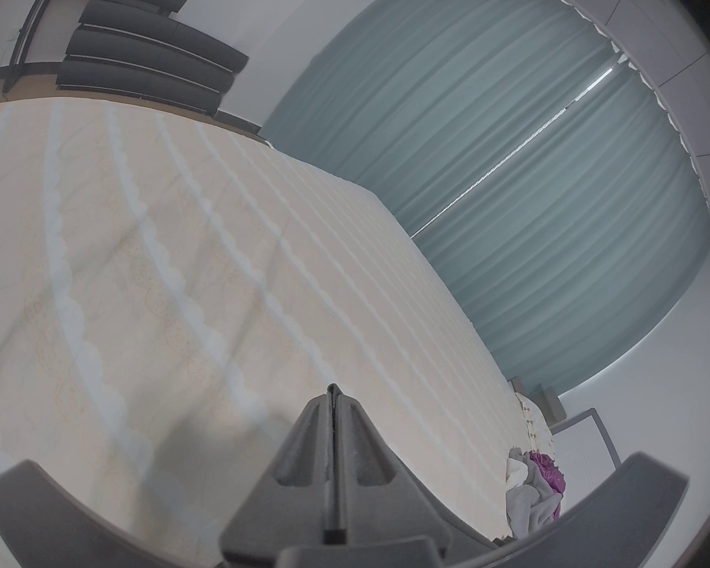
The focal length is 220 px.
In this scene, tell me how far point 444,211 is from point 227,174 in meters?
1.31

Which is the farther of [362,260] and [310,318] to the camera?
[362,260]

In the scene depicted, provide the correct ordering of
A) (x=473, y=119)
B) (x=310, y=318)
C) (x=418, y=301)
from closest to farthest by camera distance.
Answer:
(x=310, y=318)
(x=418, y=301)
(x=473, y=119)

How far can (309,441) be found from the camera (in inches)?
2.41

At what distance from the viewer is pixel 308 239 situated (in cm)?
32.8

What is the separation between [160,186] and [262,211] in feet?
0.45

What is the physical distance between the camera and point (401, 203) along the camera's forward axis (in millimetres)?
1393

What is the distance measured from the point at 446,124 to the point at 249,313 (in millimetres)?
1589

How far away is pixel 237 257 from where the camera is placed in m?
0.20

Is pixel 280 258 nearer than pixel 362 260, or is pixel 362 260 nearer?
pixel 280 258

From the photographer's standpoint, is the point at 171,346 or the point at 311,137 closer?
the point at 171,346

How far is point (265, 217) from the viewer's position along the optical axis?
279 millimetres

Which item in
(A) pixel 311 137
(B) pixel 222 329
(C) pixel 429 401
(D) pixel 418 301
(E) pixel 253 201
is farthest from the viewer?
(A) pixel 311 137

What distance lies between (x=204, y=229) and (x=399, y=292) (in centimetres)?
40.2

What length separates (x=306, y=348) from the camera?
201mm

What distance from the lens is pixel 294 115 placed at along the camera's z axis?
1540mm

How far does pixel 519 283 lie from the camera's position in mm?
1229

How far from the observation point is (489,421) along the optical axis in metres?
0.49

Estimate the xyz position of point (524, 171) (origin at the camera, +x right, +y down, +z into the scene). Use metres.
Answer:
(1.040, -0.678, 1.074)

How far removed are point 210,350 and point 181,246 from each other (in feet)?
0.32

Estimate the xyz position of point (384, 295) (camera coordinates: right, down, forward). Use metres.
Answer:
(0.054, 0.022, 0.410)

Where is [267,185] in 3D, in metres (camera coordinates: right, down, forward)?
(-0.145, -0.168, 0.337)

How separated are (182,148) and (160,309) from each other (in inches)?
10.12
